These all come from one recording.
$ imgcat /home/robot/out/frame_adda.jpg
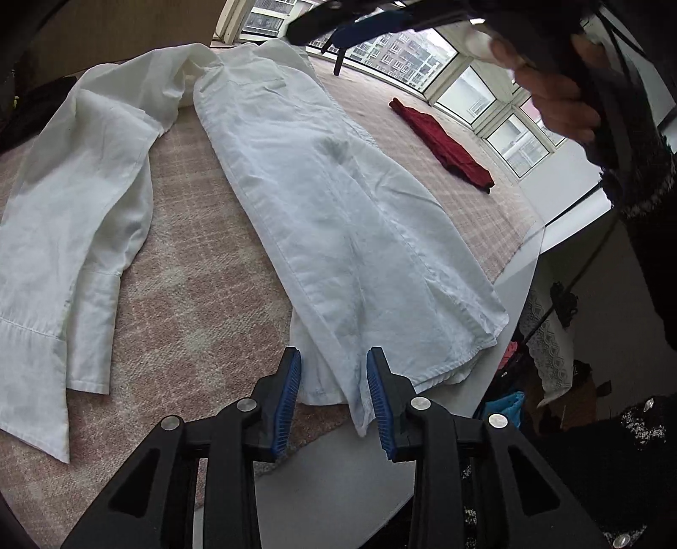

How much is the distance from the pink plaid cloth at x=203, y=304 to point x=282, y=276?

4.7cm

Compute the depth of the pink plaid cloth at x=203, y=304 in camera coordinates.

13.1cm

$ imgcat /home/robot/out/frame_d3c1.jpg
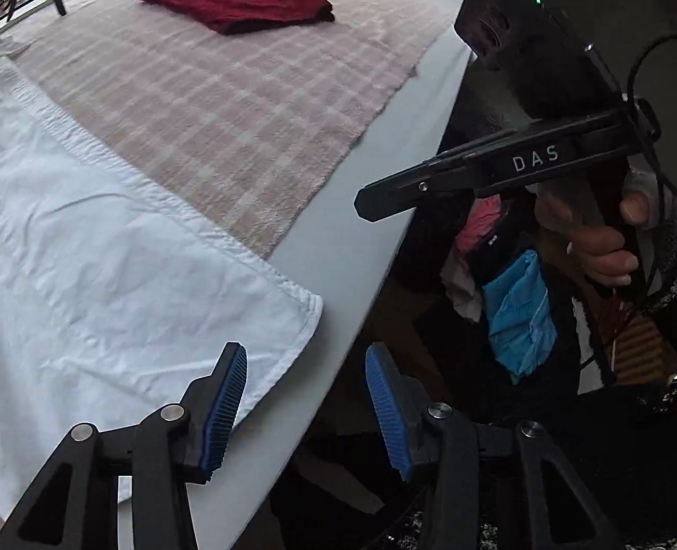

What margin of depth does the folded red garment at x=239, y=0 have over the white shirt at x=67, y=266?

17.2cm

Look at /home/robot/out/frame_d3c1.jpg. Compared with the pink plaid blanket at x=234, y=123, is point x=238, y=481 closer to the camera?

Yes

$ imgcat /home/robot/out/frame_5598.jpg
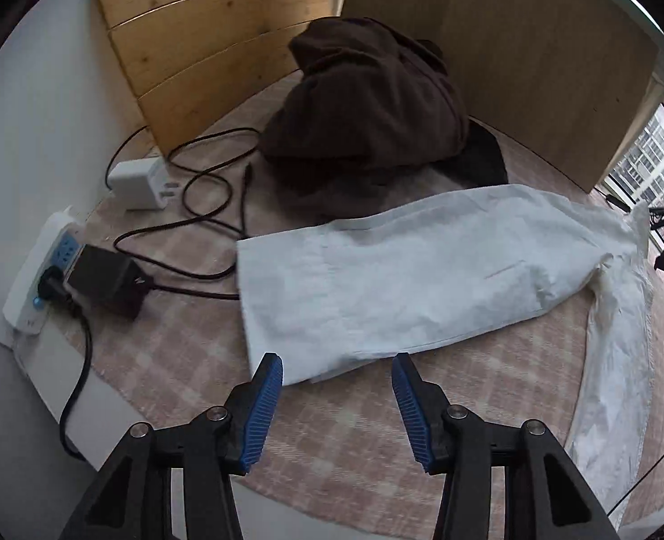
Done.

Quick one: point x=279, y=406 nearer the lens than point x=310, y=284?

Yes

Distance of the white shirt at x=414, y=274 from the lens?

19.6cm

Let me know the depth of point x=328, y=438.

15.4cm

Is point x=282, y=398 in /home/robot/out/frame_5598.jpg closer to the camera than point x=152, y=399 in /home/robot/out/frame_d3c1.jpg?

No

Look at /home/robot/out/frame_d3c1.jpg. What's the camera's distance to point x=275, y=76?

27.7cm

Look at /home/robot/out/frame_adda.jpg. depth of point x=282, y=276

14.1cm

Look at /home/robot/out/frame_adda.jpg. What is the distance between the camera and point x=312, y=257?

14.8cm

